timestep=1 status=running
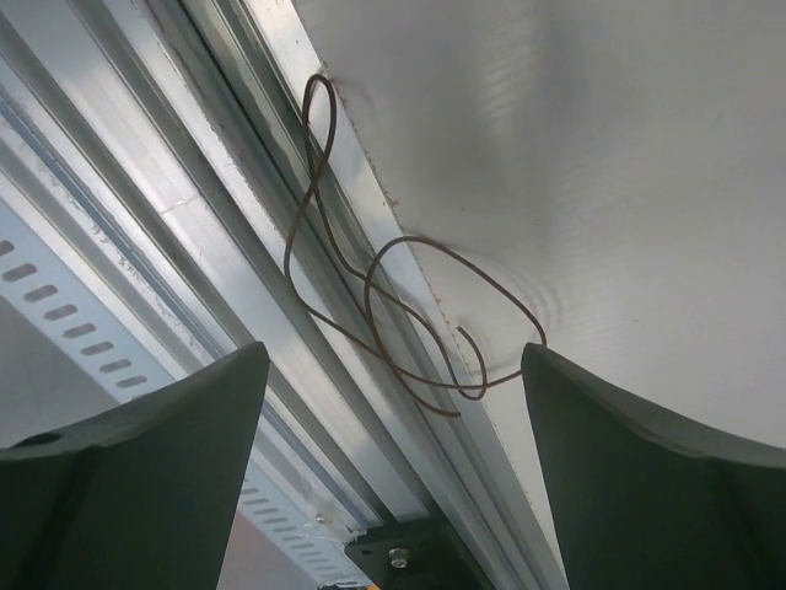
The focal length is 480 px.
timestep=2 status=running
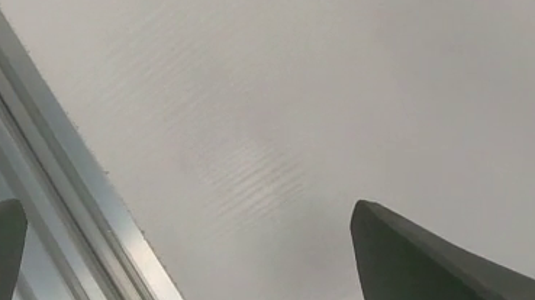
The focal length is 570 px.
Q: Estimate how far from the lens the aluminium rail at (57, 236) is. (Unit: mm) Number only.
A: 361
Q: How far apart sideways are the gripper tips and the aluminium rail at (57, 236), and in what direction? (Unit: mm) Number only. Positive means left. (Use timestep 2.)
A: 83
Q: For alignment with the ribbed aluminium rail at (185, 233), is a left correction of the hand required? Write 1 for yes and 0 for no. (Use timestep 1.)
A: 1
